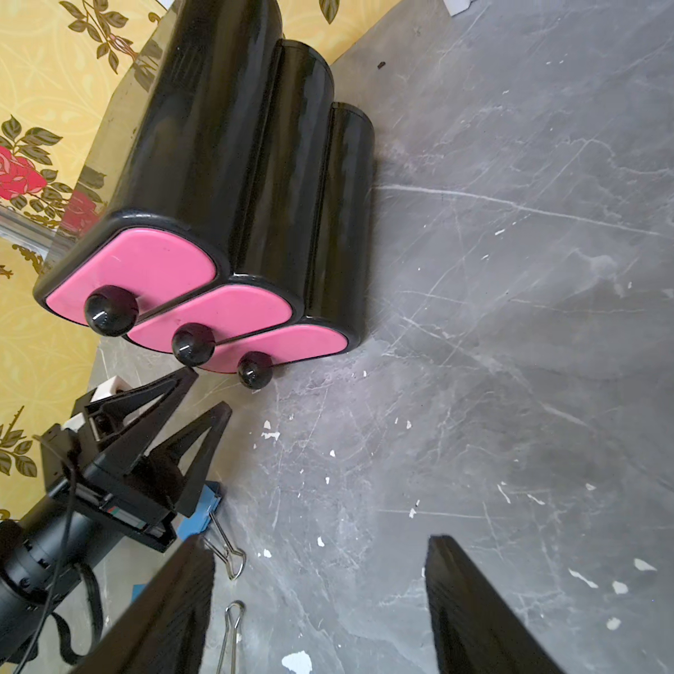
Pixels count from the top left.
Query: How far must I translate sideways so my jaws align with the black knob at pixel (111, 310)? (in cm)
Result: left: 12.5 cm
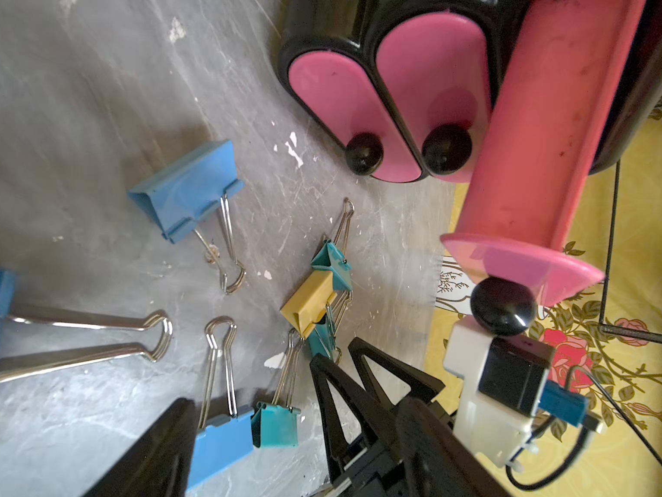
Query: How far must I translate sideways so my jaws align with the blue clip at pixel (223, 447)? (in cm)
Result: left: 4.0 cm
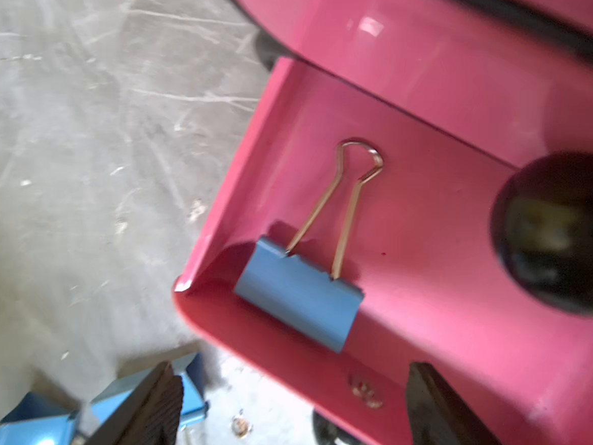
Query: How far must I translate sideways so my jaws align with the black knob at pixel (589, 235)? (in cm)
Result: right: 5.2 cm
